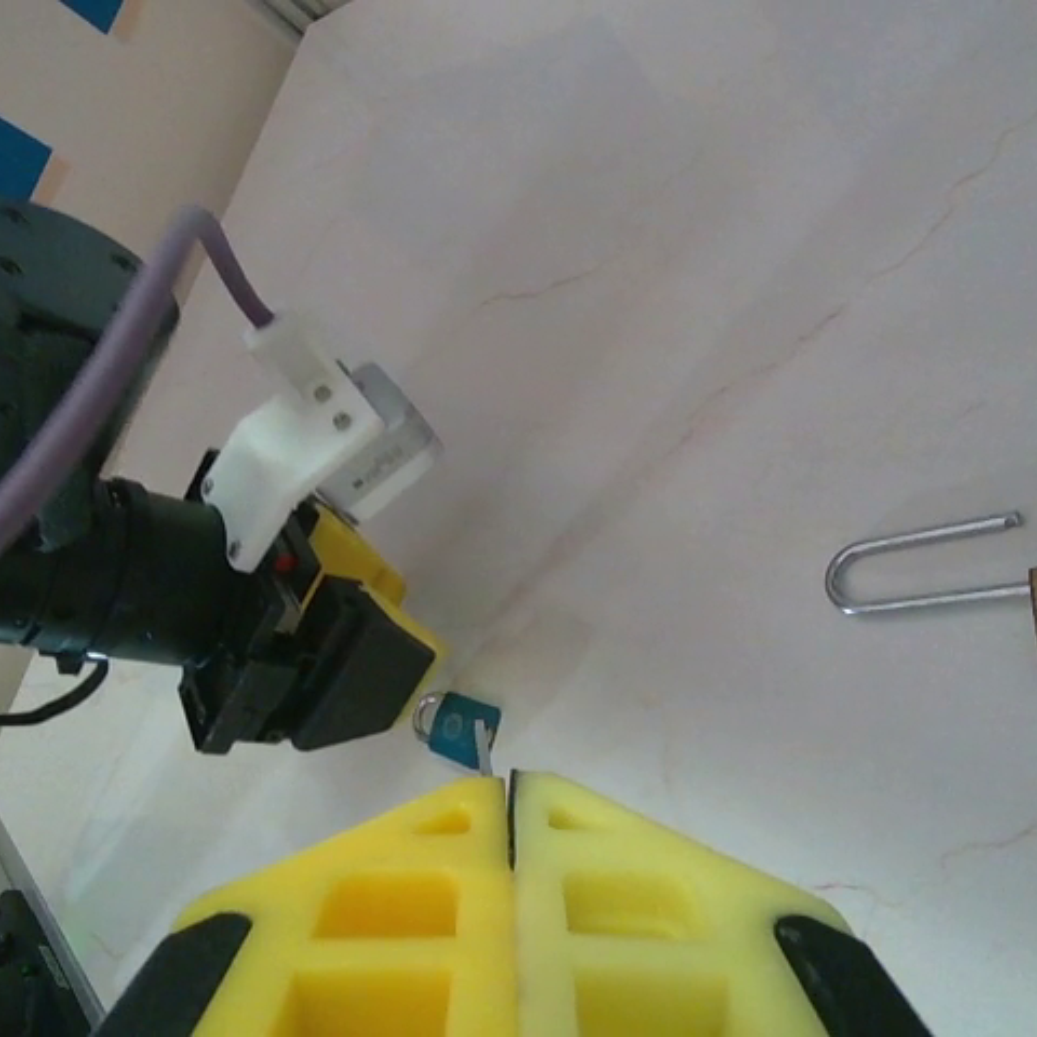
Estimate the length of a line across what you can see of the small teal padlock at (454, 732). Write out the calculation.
Actual span: about 2.5 cm
Opposite edges: (445, 758), (468, 697)
Span in the image = sqrt((468 - 445)^2 + (758 - 697)^2) = 65 px
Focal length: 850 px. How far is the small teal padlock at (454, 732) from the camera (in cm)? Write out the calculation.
Distance = focal length * actual span / span in the image = 850 * 2.5 / 65 = 32.7 cm
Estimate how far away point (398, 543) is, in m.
0.405
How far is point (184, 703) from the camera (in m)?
0.288
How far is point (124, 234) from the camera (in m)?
0.722
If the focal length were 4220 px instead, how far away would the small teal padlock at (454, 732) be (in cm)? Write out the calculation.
Distance = focal length * actual span / span in the image = 4220 * 2.5 / 65 = 162.3 cm
